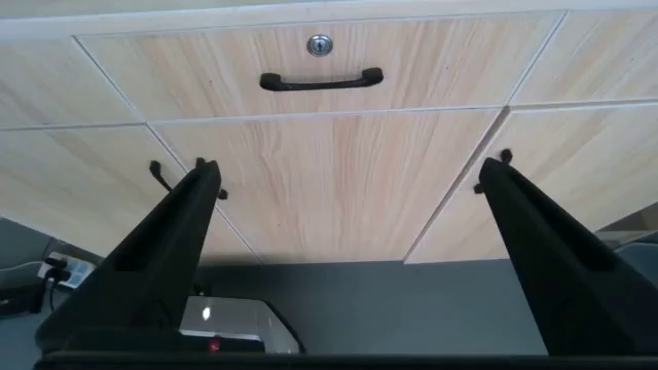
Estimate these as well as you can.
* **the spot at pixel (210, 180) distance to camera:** 11.0cm
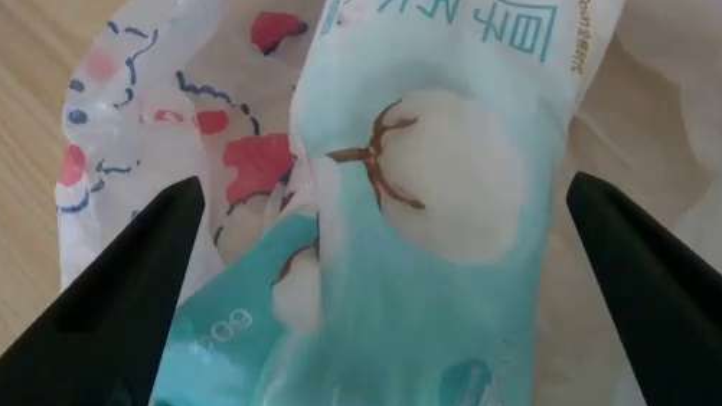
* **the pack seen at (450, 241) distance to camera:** 11.2cm
